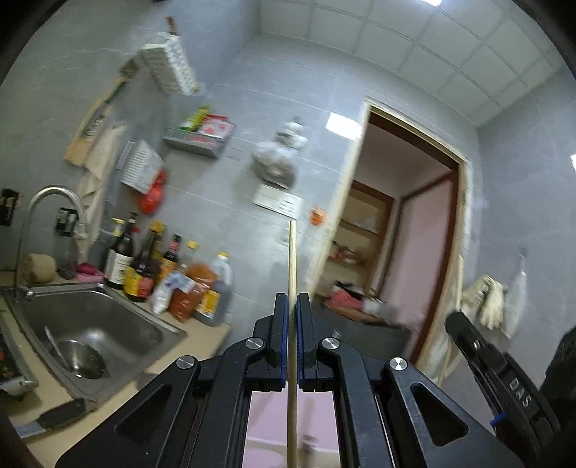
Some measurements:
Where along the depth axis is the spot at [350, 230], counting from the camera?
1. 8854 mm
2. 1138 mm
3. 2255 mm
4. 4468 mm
3
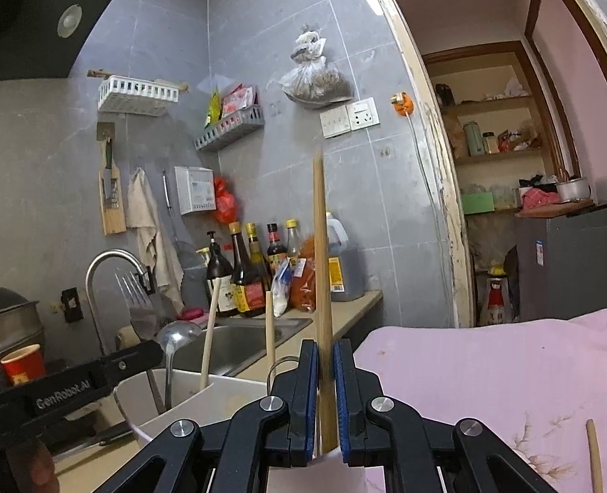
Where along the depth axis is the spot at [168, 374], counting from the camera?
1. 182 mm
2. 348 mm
1
